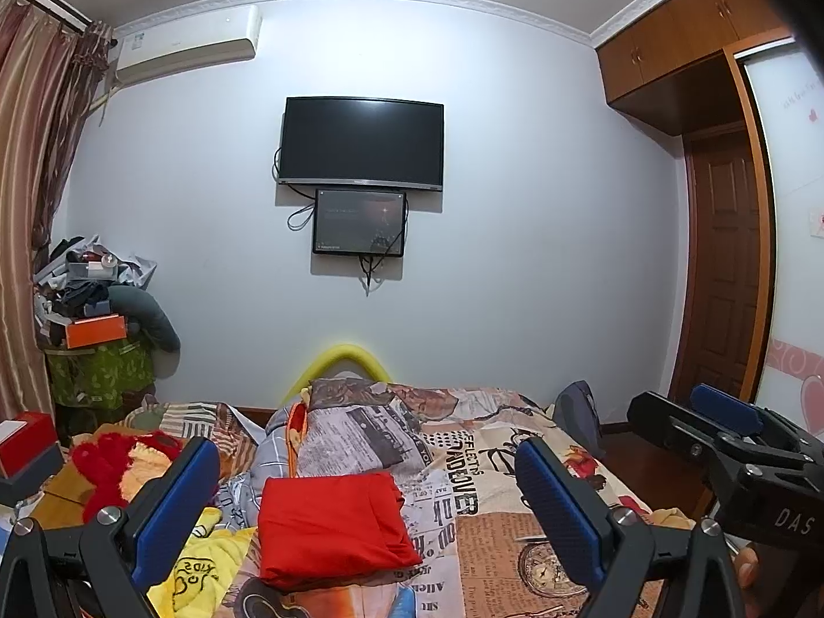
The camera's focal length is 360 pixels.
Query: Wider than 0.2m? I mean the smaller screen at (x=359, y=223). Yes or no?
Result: yes
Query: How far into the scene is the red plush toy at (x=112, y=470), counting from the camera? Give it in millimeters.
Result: 470mm
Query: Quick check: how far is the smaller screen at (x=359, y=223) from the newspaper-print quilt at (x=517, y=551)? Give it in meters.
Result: 1.333m
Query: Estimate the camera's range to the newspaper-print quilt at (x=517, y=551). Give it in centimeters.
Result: 42.5cm
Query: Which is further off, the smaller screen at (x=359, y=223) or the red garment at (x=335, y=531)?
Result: the smaller screen
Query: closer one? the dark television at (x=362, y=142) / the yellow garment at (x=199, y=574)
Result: the yellow garment
